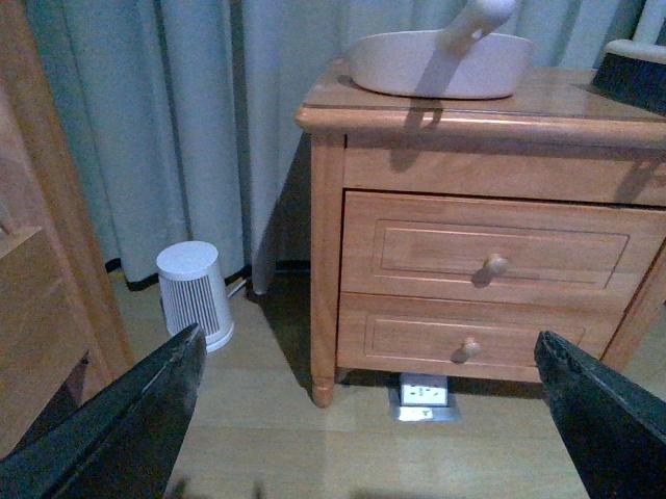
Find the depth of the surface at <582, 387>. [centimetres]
8.3 cm
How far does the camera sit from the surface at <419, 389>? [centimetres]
68.3 cm
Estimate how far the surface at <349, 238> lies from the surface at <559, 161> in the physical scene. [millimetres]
230 mm
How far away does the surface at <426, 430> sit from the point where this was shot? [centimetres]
64.8 cm
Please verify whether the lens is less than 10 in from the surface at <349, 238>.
no
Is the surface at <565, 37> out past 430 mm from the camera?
yes
